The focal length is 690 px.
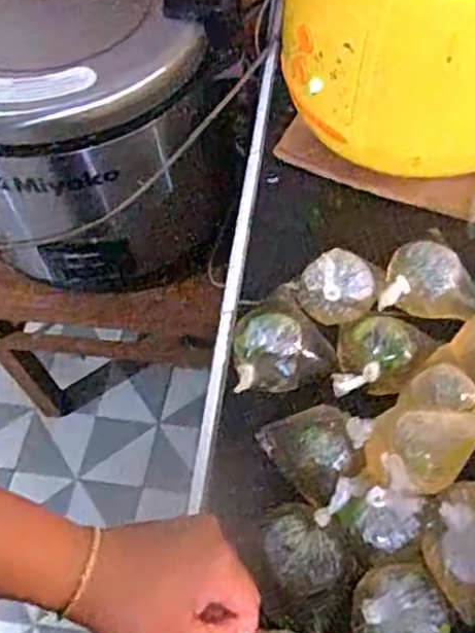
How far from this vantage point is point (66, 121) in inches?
28.90

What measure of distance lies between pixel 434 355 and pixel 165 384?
0.921 meters

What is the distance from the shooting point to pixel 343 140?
26.39 inches

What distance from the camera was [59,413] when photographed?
1.458 m

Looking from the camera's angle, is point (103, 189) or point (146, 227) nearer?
point (103, 189)

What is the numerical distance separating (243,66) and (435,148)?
285mm

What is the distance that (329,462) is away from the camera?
1.767 feet

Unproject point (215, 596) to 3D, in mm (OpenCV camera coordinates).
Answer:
(-11, 159, 405)

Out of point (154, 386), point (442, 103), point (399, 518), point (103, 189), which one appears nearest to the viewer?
point (399, 518)

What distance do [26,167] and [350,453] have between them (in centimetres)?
48.4

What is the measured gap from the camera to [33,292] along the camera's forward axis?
1022mm

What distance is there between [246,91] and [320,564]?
565mm

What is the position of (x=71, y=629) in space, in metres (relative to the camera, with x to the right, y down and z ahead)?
(-0.293, 0.559, 1.304)

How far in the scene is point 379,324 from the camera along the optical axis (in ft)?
1.936

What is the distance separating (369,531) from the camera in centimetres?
50.9

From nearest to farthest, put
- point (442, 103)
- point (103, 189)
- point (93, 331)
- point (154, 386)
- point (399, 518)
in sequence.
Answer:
point (399, 518) → point (442, 103) → point (103, 189) → point (93, 331) → point (154, 386)

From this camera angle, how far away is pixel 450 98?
1.933 ft

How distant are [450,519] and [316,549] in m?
0.101

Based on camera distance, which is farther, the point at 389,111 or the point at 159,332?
the point at 159,332

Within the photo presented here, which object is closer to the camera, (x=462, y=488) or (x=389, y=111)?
(x=462, y=488)

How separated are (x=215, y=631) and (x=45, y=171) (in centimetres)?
54.9

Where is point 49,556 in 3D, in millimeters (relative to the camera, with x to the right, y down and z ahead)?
(-98, 126, 383)

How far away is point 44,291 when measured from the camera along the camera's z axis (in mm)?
1012
